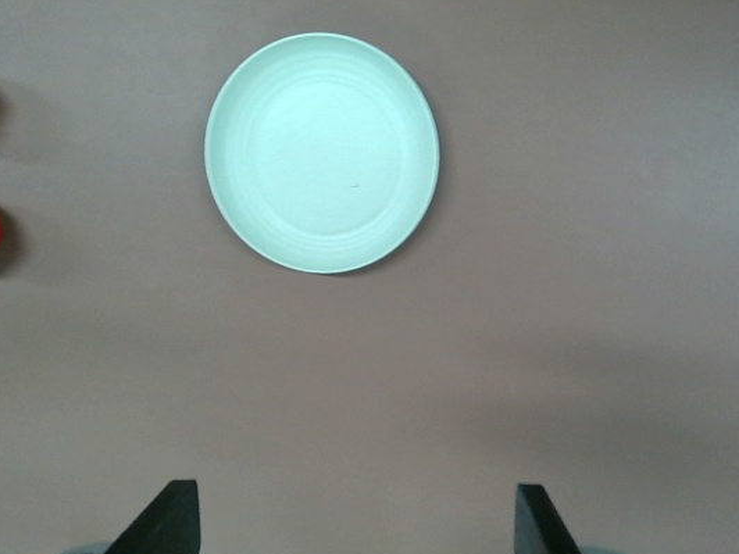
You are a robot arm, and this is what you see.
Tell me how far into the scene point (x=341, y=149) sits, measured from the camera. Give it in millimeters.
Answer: approx. 549 mm
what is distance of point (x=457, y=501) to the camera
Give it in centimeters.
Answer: approx. 60.1 cm
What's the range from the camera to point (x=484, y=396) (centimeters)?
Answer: approx. 57.9 cm
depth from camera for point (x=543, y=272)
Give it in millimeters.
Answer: approx. 551 mm
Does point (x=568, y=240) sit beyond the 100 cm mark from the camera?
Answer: nope
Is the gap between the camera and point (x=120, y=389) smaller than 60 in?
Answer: yep
